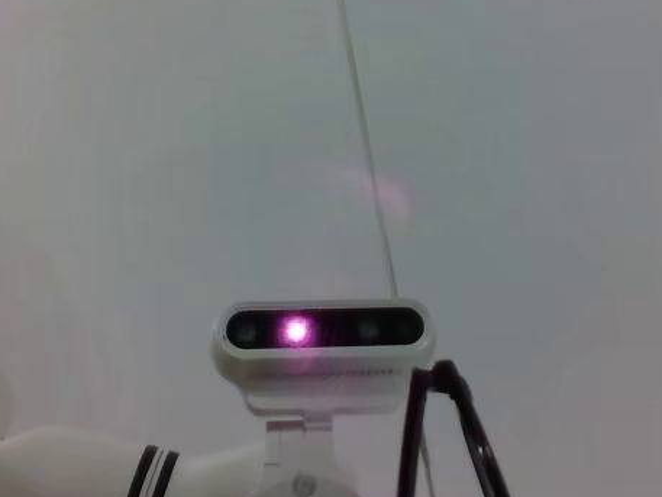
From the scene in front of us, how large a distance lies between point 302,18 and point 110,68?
0.182m

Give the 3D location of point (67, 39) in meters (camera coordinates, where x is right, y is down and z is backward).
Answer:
(-0.243, -0.193, -0.808)

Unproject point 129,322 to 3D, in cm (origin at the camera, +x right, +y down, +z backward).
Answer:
(-18.3, 6.7, -80.2)

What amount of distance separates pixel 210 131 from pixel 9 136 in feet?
0.602

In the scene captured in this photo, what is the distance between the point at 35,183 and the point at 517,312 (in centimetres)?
45.5

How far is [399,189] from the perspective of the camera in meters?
0.801

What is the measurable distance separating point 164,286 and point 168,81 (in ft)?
0.618

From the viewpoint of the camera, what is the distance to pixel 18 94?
2.648 ft

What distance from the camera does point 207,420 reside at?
80.0 centimetres

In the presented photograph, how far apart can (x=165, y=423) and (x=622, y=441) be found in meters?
0.410

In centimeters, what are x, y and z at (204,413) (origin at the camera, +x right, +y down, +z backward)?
(-11.4, 14.9, -80.0)

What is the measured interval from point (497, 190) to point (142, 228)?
326 mm

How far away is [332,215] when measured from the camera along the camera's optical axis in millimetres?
802

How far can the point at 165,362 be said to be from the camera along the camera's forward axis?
2.628 feet

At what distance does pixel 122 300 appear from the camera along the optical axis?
802 millimetres

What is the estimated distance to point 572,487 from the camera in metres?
0.804

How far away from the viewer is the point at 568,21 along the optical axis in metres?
0.789

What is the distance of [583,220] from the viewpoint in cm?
79.5
